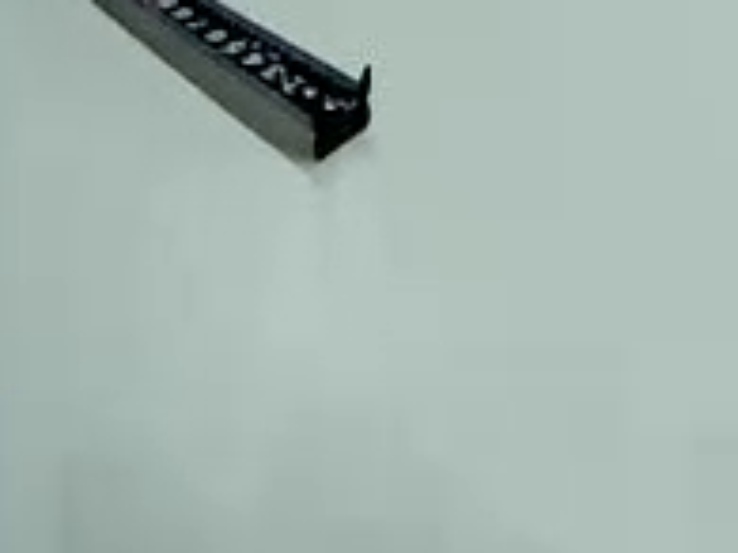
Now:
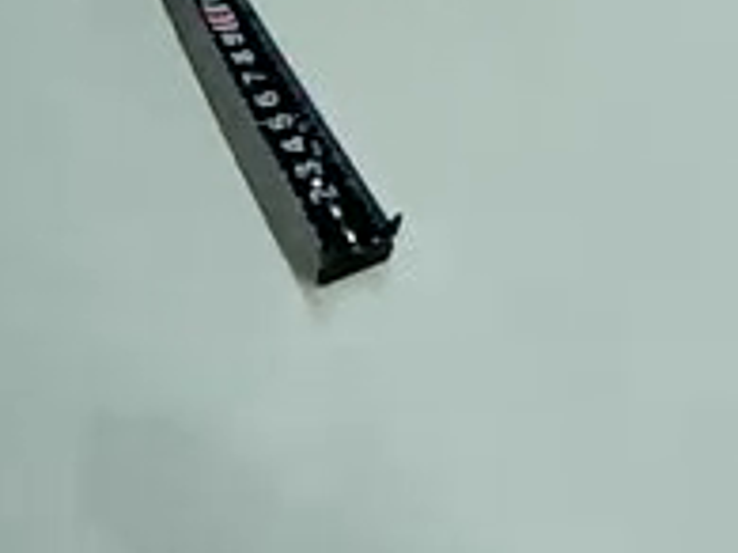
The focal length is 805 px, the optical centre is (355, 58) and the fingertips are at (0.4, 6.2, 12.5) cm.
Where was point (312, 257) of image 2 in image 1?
[303, 138]
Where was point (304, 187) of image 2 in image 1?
[276, 85]
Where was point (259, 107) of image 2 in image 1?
[212, 43]
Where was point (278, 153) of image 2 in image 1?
[243, 68]
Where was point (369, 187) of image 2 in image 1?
[331, 66]
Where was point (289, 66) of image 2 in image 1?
[225, 7]
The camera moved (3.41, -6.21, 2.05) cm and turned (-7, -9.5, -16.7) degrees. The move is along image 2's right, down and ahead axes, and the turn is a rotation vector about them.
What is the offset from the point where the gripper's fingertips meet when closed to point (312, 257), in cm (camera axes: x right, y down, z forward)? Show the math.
In image 1: (303, 138)
Lens distortion: small
With the camera's turn undone = (303, 138) rotated by (7, 9.5, 16.7) degrees = (429, 42)
Shift in y = 42 - 257 = -215 px
Pixels from centre = 42 - 58 = -16 px
Depth = (focal length * move down - pixels from centre * move ahead) / shift = (805 * (-6.21) - (-16) * 2.05) / (-215) = (-4999.05 - (-32.8)) / (-215) = -4966.25 / (-215) = 23.1 cm
Right of the camera ≈ -1.3 cm
Down from the camera ≈ 5.9 cm
From the fingertips = (right, down, depth) - fingertips = (-1.3, 5.9, 23.1) - (0.4, 6.2, 12.5) = (-1.7, -0.3, 10.6) cm
Is that point where the fingertips would close? no
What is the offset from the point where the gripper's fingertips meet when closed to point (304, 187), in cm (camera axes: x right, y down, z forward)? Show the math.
In image 1: (276, 85)
Lens distortion: small
With the camera's turn undone = (276, 85) rotated by (7, 9.5, 16.7) degrees = (418, -17)
Shift in y = -17 - 187 = -204 px
Pixels from centre = -17 - 58 = -75 px
Depth = (focal length * move down - pixels from centre * move ahead) / shift = (805 * (-6.21) - (-75) * 2.05) / (-204) = (-4999.05 - (-153.75)) / (-204) = -4845.3 / (-204) = 23.8 cm
Right of the camera = (x - centre x) * depth / focal length = (304 - 355) * 23.8 / 805 = -1.5 cm
Down from the camera = (y - centre y) * depth / focal length = (187 - 58) * 23.8 / 805 = 3.8 cm
From the fingertips = (right, down, depth) - fingertips = (-1.5, 3.8, 23.8) - (0.4, 6.2, 12.5) = (-1.9, -2.4, 11.3) cm
Is that point where the fingertips would close? no
